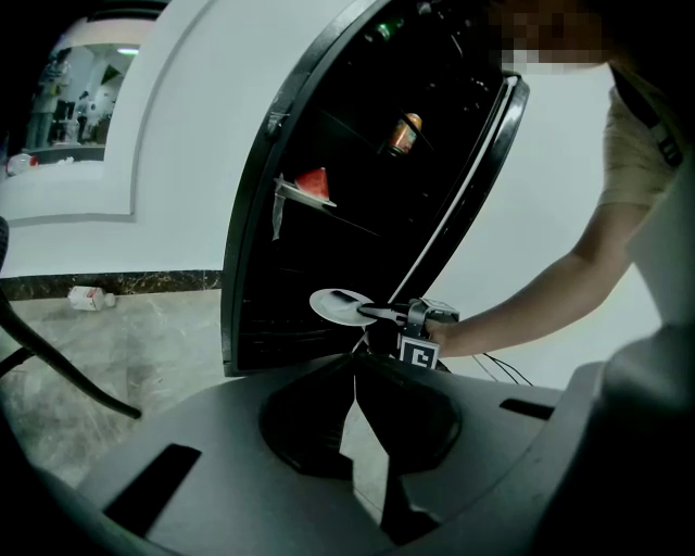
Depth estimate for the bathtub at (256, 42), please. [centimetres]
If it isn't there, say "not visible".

not visible

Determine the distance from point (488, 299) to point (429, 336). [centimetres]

52.4cm

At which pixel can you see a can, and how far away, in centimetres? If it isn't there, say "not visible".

(403, 133), 31.5cm

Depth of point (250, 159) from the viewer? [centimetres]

13.1cm

